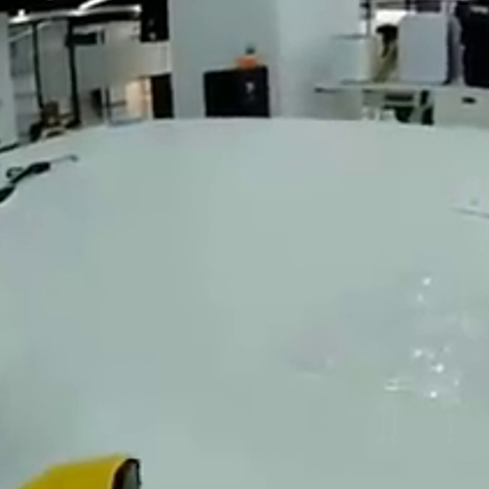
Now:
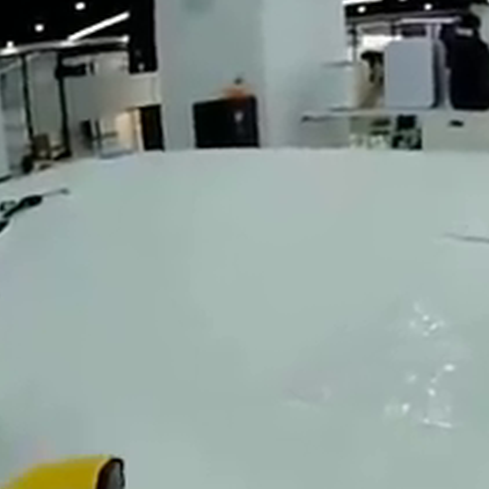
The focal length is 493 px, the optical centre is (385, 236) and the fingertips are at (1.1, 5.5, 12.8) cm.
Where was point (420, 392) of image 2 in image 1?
[426, 369]
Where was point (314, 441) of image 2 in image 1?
[316, 415]
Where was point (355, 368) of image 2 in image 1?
[360, 342]
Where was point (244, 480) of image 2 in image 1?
[245, 454]
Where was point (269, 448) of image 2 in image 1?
[271, 421]
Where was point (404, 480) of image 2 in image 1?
[406, 459]
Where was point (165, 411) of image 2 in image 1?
[168, 380]
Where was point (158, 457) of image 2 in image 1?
[159, 427]
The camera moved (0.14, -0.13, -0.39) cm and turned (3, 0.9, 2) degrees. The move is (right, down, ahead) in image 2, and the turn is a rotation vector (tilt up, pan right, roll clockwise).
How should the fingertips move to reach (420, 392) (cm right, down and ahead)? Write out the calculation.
Same point in image 1: (426, 369)
Lens distortion: small
Without the rotation = (426, 369) rotated by (-3, -0.9, -2) degrees = (424, 396)
Disparity in x = 424 − 420 = 4 px, too small to triangulate
Estimated depth ≈ 32.6 cm
Right of the camera ≈ 2.4 cm
Down from the camera ≈ 10.7 cm
From the fingertips = (right, down, depth) − fingertips = (2.4, 10.7, 32.6) − (1.1, 5.5, 12.8) = (1.3, 5.2, 19.8) cm
Would closing now pinch that exact spot? no
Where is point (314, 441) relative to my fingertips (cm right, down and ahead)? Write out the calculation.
Same point in image 1: (316, 415)
Lens distortion: too large to triangulate
Estimated depth ≈ 28.1 cm
Right of the camera ≈ -4.3 cm
Down from the camera ≈ 12.5 cm
From the fingertips = (right, down, depth) − fingertips = (-4.3, 12.5, 28.1) − (1.1, 5.5, 12.8) = (-5.4, 7.0, 15.3) cm
Would closing now pinch that exact spot? no
